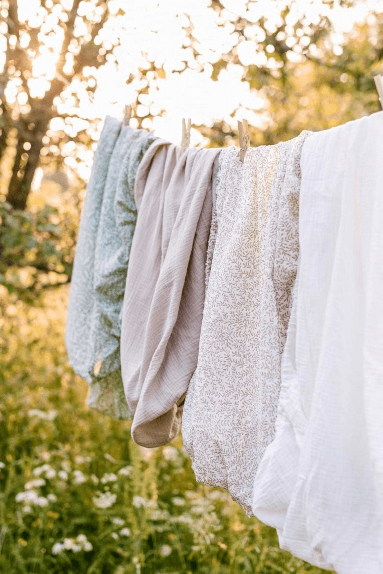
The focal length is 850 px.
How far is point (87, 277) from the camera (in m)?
1.66
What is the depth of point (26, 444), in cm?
252.8
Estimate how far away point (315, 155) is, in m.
1.24
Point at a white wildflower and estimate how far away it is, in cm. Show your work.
Location: (73, 545)
Edges: (52, 547), (90, 543)
Size in the image = √((90 - 52)² + (547 - 543)²) = 38 px
Actual size ≈ 8.7 cm
Depth = focal length · actual size / size in the image = 850 · 8.7 / 38 = 194.6 cm
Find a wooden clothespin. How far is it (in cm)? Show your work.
Location: (243, 138)
Edges: (242, 161), (244, 119)
Size in the image = √((244 - 242)² + (161 - 119)²) = 42 px
Actual size ≈ 6.7 cm
Depth = focal length · actual size / size in the image = 850 · 6.7 / 42 = 135.6 cm
